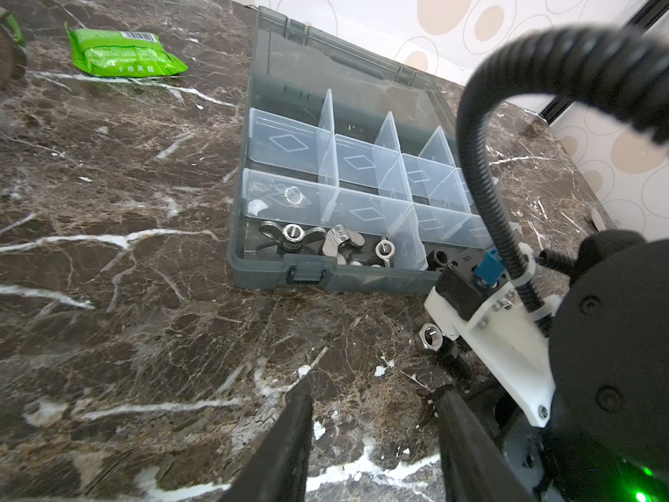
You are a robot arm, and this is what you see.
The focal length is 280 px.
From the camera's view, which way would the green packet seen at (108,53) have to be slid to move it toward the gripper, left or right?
Right.
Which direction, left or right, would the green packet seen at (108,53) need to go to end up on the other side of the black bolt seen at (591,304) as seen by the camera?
Right.
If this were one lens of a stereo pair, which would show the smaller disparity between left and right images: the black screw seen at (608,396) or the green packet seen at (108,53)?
The green packet.
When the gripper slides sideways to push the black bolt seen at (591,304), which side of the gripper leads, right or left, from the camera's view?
Right.
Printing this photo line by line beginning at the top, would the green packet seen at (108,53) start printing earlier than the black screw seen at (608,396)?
Yes.
